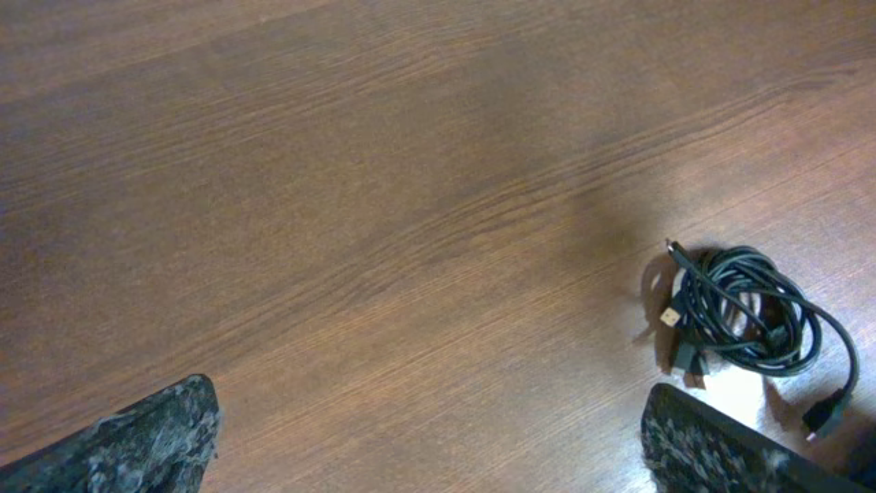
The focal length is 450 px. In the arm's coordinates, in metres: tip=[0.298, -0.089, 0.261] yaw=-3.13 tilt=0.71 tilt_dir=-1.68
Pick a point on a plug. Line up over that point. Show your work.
Plug: pixel (823, 418)
Where the gripper would land: (400, 372)
Offset right in the picture ≈ 0.357 m
Offset up in the picture ≈ -0.035 m
Picture right, in the arm's axes = (cos(yaw), sin(yaw)) = (cos(-3.13), sin(-3.13)) = (-1.000, -0.012)
Picture up, in the arm's axes = (-sin(yaw), cos(yaw)) = (0.012, -1.000)
Move = offset right × picture right + offset up × picture up = 0.357 × (-1.000, -0.012) + (-0.035) × (0.012, -1.000) = (-0.357, 0.031) m
New position = tip + move = (0.298, -0.089) + (-0.357, 0.031) = (-0.059, -0.058) m
Distance to move = √((-0.357)² + 0.031²) = 0.358 m
Lined up before moving (within 0.02 m)? 0.358 ≥ 0.02, so no
